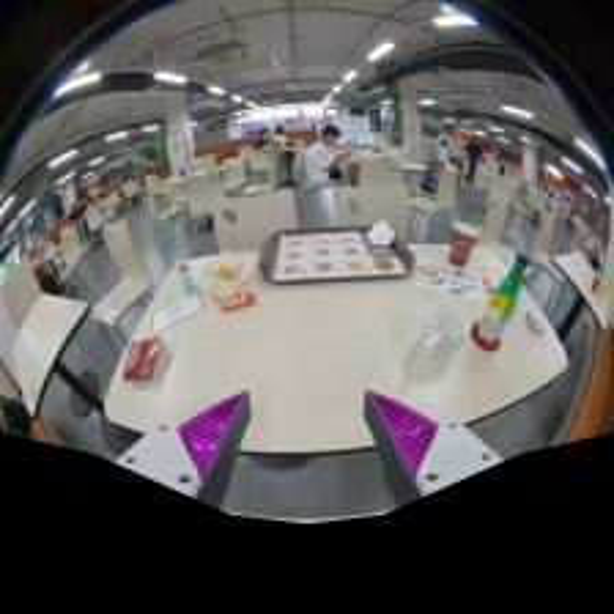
From the camera's point of view, is the green plastic bottle seen at <508, 291> or the tray seen at <335, 256> farther away?
the tray
pixel <371, 330> or the round table seen at <302, 371> nearer to camera
the round table seen at <302, 371>
Along the viewing direction, how far away is pixel <428, 363>? Give it in cm.
40.1 cm
Report the point-to-point distance between the round table seen at <302, 371> and the green plastic bottle seen at <508, 291>. Give it in cm.
40.9 cm
Which one is closer up, pixel <228, 418> or pixel <174, 286>?
pixel <228, 418>
